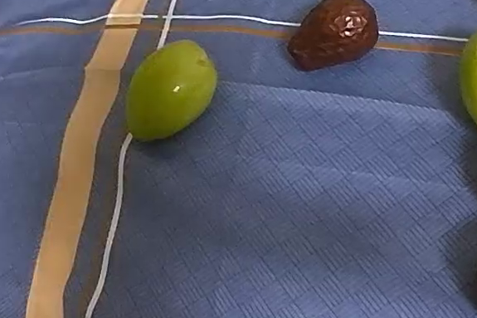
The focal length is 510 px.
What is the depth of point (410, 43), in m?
0.24
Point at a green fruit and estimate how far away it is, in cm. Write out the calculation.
Pixel: (174, 81)
Endpoints: (126, 118), (211, 61)
Apparent span = √((211 − 126)² + (118 − 61)²) = 102 px
Actual span ≈ 4.8 cm
Distance = focal length × actual span ÷ apparent span = 510 × 4.8 ÷ 102 = 24.0 cm
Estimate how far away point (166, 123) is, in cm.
22.8
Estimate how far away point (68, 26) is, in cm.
29.5
